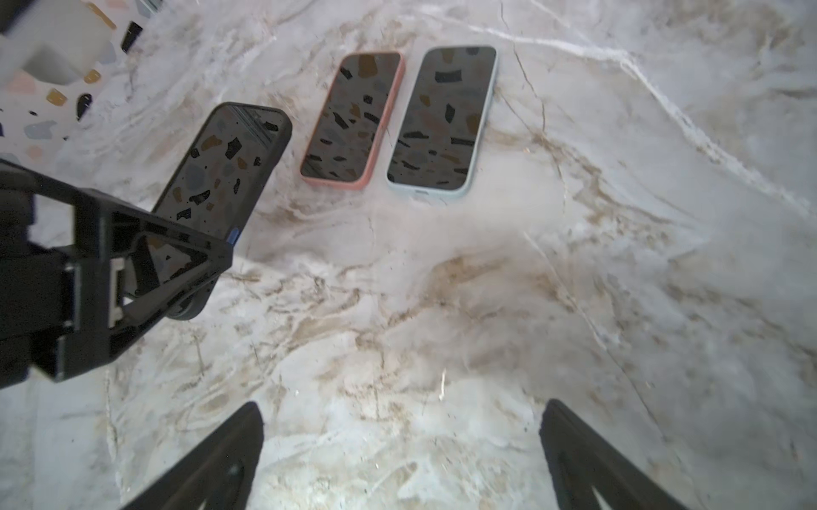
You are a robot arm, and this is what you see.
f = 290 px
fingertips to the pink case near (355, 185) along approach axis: 0.195 metres
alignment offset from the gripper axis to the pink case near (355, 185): left by 0.039 metres, then up by 0.022 metres
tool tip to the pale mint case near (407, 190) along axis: 0.185 metres
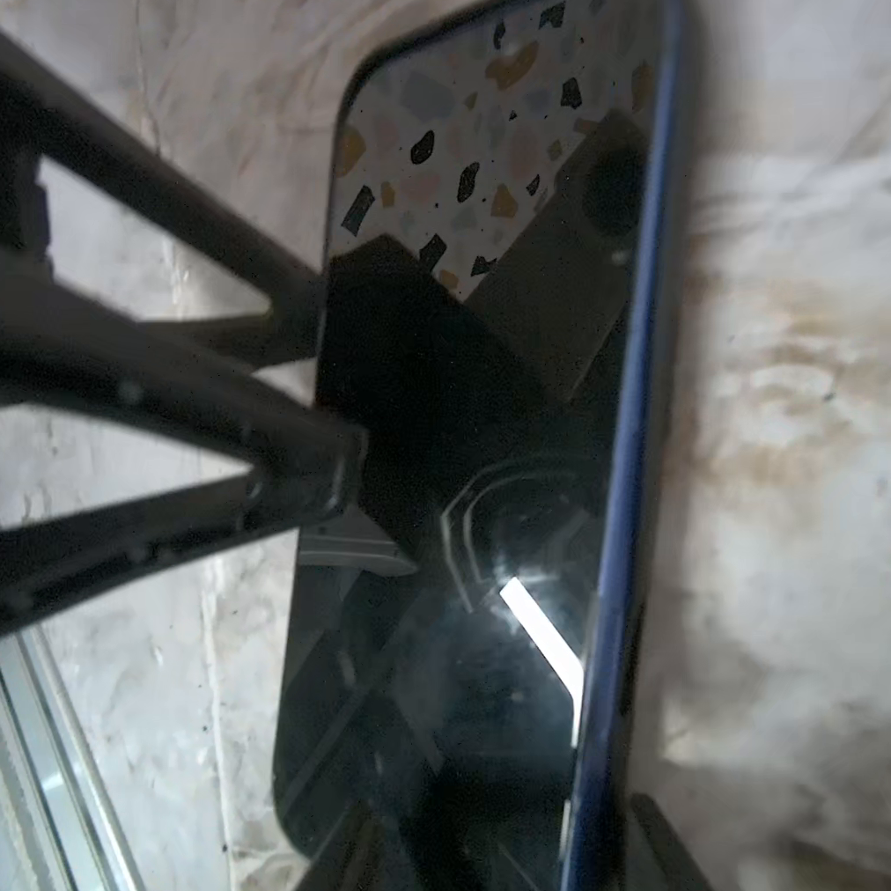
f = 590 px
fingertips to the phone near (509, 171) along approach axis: 0.044 metres
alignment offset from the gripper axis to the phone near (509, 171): right by 0.003 metres, then up by 0.088 metres
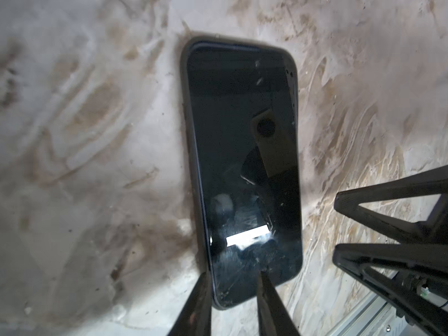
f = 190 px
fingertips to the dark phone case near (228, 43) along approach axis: 0.069 metres
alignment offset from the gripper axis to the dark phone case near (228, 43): left by 0.002 metres, then up by 0.103 metres
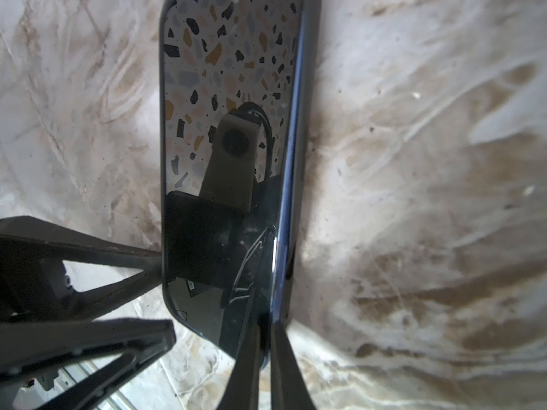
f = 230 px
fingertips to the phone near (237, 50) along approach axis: 0.045 metres
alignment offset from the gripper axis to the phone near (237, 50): left by 0.010 metres, then up by 0.097 metres
